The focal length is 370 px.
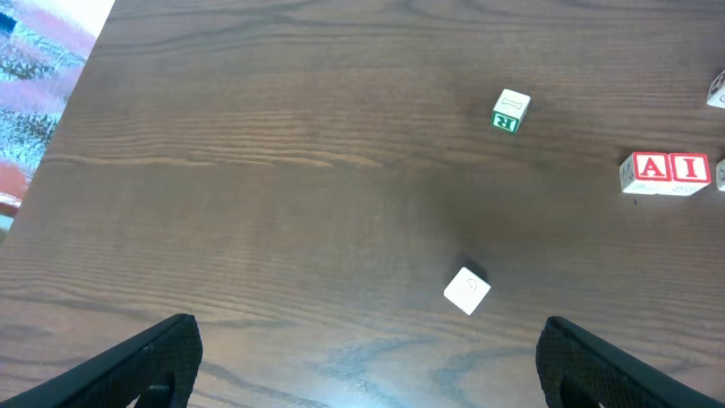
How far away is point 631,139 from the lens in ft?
1.246

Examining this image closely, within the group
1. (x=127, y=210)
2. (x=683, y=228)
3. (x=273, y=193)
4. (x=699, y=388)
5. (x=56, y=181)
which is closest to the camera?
(x=699, y=388)

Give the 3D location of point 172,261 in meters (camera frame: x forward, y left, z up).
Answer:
(0.433, 0.228, -0.067)

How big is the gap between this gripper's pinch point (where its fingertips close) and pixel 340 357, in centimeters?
28.9

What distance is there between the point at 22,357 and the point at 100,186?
0.219m

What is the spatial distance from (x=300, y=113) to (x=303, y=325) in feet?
0.855

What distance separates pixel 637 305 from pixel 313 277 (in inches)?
12.08

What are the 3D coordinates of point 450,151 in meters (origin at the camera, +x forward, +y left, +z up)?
(0.415, -0.095, 0.060)

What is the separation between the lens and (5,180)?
701mm

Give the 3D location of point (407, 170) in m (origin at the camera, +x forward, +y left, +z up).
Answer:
(0.416, -0.047, 0.038)

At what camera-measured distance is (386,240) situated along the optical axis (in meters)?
0.392

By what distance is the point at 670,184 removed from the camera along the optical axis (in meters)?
0.333

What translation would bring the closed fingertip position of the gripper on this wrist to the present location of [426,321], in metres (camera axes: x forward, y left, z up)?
(0.260, -0.059, -0.079)

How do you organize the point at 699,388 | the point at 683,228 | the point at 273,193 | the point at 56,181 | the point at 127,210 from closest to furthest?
the point at 699,388, the point at 683,228, the point at 273,193, the point at 127,210, the point at 56,181

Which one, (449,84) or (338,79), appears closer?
(449,84)

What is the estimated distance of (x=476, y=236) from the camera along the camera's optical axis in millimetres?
375

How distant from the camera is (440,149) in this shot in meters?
0.418

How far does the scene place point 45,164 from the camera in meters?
0.532

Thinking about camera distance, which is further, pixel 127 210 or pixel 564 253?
pixel 127 210

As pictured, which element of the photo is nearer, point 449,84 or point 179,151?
point 449,84

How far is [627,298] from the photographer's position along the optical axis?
0.330 metres

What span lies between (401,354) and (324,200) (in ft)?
0.604

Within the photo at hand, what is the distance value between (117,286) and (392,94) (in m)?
0.406

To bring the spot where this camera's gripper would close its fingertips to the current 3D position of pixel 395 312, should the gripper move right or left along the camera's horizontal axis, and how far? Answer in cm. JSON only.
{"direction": "right", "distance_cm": 3.1}

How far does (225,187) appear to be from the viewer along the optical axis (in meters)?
0.455

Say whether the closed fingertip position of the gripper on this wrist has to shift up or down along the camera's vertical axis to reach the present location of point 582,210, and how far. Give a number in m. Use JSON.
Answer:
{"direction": "up", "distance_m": 0.028}

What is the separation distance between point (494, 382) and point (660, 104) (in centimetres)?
33.7
